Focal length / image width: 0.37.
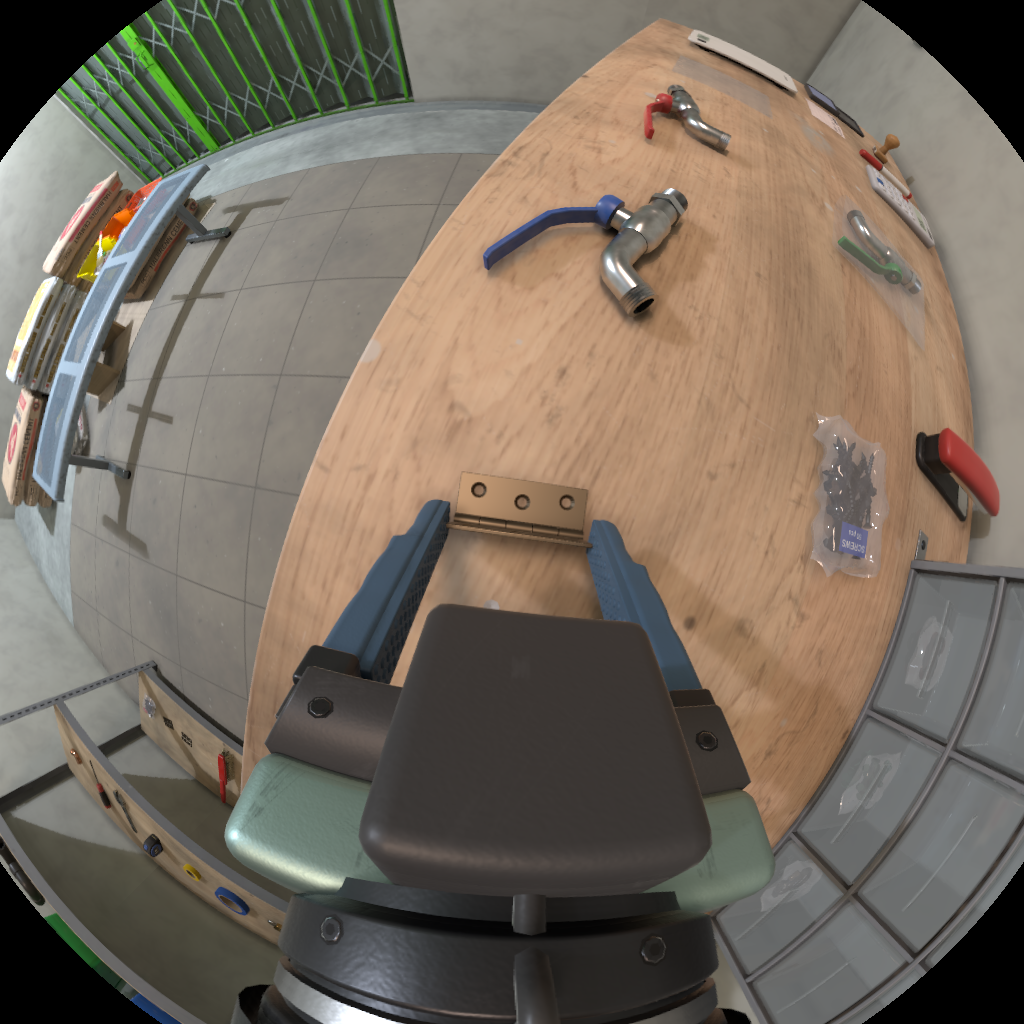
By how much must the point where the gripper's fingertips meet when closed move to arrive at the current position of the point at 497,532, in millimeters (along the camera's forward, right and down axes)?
(-11, -10, 2)

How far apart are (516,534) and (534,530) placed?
0.023 metres

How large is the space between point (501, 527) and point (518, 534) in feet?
0.074

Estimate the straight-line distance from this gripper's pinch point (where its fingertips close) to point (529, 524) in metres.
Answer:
0.013

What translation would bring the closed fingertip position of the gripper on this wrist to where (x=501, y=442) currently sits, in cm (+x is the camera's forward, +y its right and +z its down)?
(1.8, -0.9, -4.2)

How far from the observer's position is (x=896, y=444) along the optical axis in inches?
7.53

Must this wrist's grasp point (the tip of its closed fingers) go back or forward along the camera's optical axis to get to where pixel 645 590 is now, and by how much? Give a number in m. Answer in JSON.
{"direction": "back", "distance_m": 0.054}

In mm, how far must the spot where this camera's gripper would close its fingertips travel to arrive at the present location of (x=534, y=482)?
28

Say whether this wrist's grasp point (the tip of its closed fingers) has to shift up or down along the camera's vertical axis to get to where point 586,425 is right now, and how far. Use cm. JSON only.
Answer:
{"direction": "up", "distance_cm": 5.2}

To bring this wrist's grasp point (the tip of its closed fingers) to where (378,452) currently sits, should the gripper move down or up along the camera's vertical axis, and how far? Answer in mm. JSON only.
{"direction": "up", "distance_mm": 38}

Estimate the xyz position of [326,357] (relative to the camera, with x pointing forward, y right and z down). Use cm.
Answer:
(107.4, -62.2, -51.8)

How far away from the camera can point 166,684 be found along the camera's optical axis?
1.026 m

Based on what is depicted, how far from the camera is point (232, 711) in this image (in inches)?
40.57

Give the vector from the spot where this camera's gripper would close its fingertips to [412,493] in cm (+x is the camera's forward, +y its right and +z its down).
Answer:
(1.7, -5.4, -1.6)

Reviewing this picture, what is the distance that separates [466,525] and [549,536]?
0.124 ft

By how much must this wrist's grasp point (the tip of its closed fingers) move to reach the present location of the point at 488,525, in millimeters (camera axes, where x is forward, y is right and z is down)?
(10, -15, 0)

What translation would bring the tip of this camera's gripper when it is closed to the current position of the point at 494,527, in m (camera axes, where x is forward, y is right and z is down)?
(0.008, -0.012, 0.001)

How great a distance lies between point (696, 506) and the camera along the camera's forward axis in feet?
0.614

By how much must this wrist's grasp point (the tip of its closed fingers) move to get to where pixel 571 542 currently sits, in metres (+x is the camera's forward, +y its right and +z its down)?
(-0.011, 0.022, 0.006)

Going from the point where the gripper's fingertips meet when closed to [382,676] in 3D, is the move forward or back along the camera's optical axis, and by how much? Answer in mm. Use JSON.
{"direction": "back", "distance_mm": 87}
